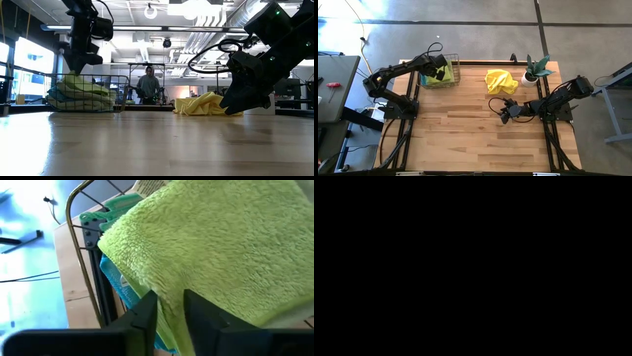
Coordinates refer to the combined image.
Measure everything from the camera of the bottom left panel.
The remaining forward travel before the fingers are even with the lime towel at pixel x=220, y=244 is 27 millimetres.
Relative to the gripper, the lime towel at pixel x=220, y=244 is on the right.
To face the lime towel at pixel x=220, y=244 head-on, the arm should shift in its camera frame up.
